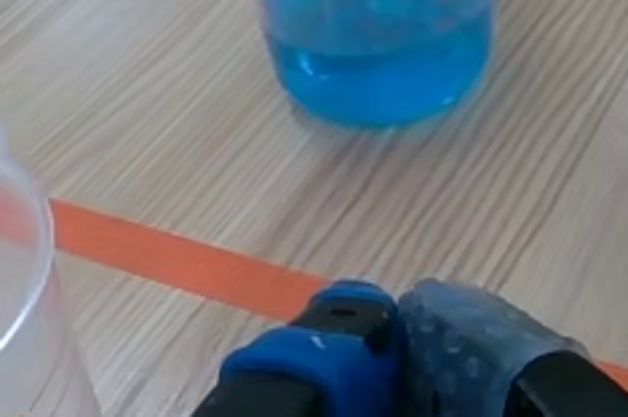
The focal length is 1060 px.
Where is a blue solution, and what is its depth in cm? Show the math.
Position in the image: (378, 25)
Edge pixels: (270, 46), (490, 19)
Span in pixels = sqrt((490 - 270)**2 + (46 - 19)**2) = 222 px
Physical span ~ 7.2 cm
Distance from the camera = focal length * physical span / span in pixels = 1060 * 7.2 / 222 = 34.4 cm
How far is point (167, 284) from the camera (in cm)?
32.3
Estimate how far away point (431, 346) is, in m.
0.116
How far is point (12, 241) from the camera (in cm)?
23.6
